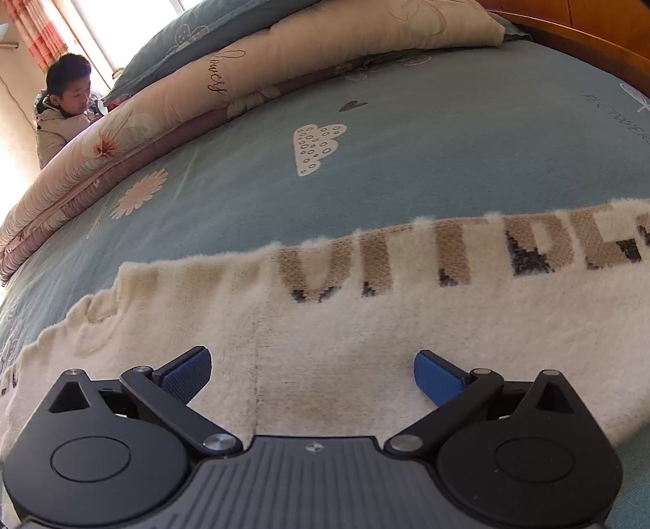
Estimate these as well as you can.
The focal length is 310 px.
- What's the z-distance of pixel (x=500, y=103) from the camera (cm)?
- 29.6 centimetres
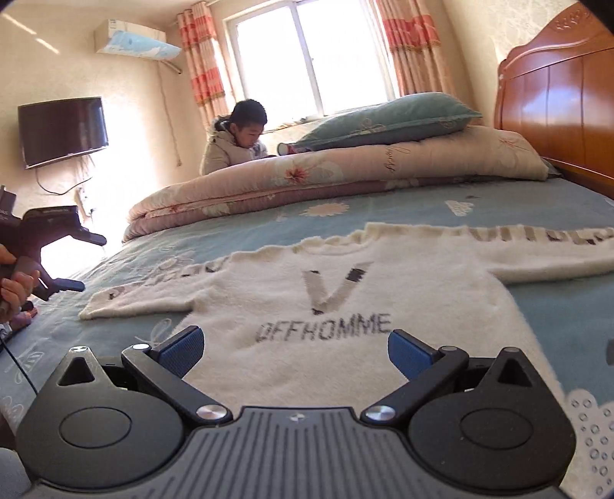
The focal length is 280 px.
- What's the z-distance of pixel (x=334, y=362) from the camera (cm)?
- 24.4 centimetres
